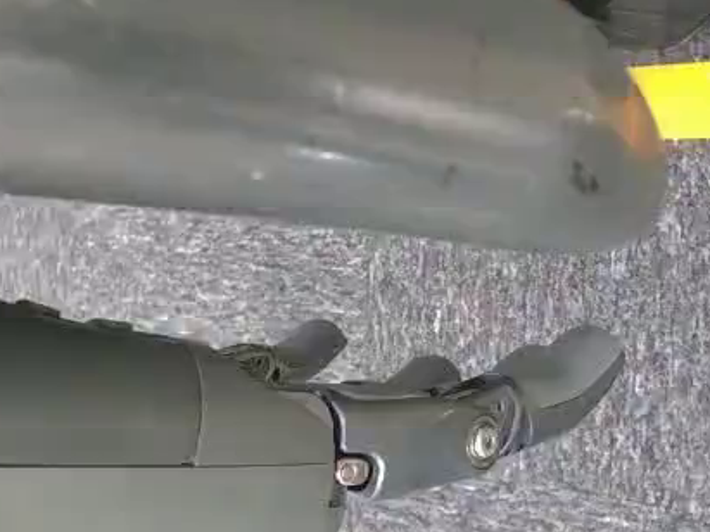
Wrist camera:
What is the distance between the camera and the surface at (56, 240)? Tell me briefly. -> 1056 mm from the camera.
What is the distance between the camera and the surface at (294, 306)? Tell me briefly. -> 817 mm from the camera.
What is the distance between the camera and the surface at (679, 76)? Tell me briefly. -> 574 mm from the camera.
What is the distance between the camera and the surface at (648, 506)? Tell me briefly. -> 600 mm from the camera.
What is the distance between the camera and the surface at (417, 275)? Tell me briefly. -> 726 mm from the camera.
